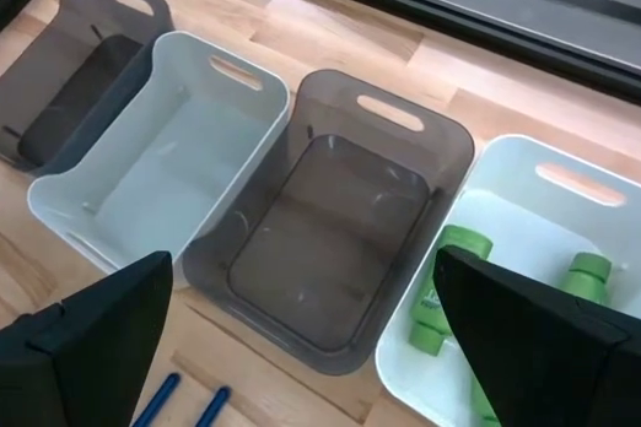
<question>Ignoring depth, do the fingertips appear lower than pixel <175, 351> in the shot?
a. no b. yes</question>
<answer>a. no</answer>
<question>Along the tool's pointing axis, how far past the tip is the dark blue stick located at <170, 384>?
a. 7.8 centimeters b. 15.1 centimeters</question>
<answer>b. 15.1 centimeters</answer>
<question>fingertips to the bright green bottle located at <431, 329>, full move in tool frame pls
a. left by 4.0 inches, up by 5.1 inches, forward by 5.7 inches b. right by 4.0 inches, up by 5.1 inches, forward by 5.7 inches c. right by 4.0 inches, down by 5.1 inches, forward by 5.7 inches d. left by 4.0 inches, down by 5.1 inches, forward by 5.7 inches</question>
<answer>c. right by 4.0 inches, down by 5.1 inches, forward by 5.7 inches</answer>
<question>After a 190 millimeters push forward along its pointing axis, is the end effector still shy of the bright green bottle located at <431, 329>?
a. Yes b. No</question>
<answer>b. No</answer>
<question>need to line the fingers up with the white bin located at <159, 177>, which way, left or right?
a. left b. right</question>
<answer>a. left</answer>
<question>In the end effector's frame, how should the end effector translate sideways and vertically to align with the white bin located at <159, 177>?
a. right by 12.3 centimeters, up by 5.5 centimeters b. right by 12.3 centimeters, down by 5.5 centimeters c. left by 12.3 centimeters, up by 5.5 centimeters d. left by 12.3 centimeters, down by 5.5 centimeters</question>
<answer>d. left by 12.3 centimeters, down by 5.5 centimeters</answer>
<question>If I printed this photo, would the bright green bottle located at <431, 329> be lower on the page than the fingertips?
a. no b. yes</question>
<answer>b. yes</answer>
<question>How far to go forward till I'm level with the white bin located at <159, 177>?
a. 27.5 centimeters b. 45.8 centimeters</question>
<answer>a. 27.5 centimeters</answer>
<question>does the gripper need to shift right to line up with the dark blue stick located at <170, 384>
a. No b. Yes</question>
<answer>a. No</answer>
